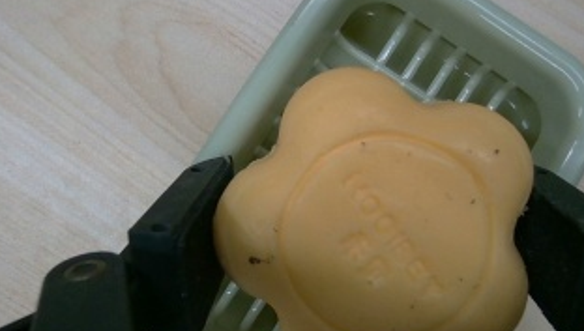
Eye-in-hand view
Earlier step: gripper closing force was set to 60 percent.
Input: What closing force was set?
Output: The gripper closing force was set to 60 percent.
Input: From where the camera is, is point 534,144 the more distant one compared to the orange flower-shaped soap bar located at 380,223? (Y/N)
Output: Y
Input: How far back is point 210,30 relative to the pale green slatted soap dish located at 493,55, as seen by the camera, in metres?
Output: Approximately 0.028 m
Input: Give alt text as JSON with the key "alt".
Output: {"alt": "A black gripper around an orange flower-shaped soap bar over a pale green slatted dish"}
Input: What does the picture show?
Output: A black gripper is around an orange flower-shaped soap bar above a pale green slatted dish on a light wood-look surface.
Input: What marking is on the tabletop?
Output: The tabletop has a pale wood-grain pattern.
